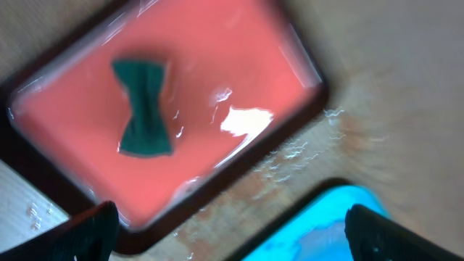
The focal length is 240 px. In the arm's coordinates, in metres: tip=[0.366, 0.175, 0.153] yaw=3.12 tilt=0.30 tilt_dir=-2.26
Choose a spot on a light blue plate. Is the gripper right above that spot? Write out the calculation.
Light blue plate: at (309, 239)
Spot straight below the gripper: (203, 131)
Gap right in the image ≈ 0.135 m
Gap up in the image ≈ -0.150 m
Image right, in the arm's axes = (cos(yaw), sin(yaw)) = (cos(3.12), sin(3.12)) = (-1.000, 0.022)
Image up, in the arm's axes = (-sin(yaw), cos(yaw)) = (-0.022, -1.000)
Move = gap right * image right + gap up * image up = 0.135 * (-1.000, 0.022) + (-0.150) * (-0.022, -1.000) = (-0.132, 0.153) m
New position = tip + move = (0.366, 0.175) + (-0.132, 0.153) = (0.234, 0.328) m
Length of the move = sqrt((-0.132)^2 + 0.153^2) = 0.202 m
Lined up (within 0.02 m)? 0.202 >= 0.02, so no
